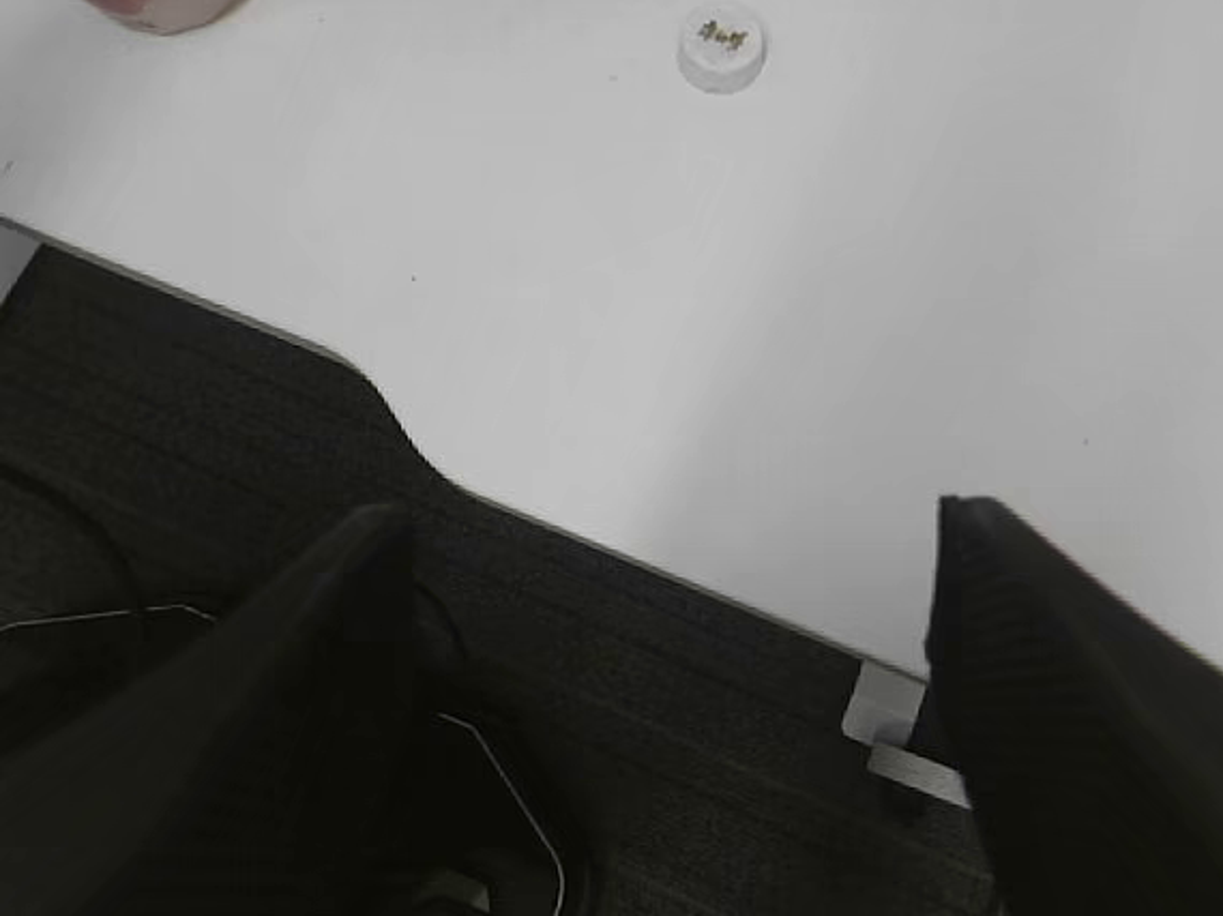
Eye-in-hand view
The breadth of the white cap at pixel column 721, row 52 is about 2.8cm.
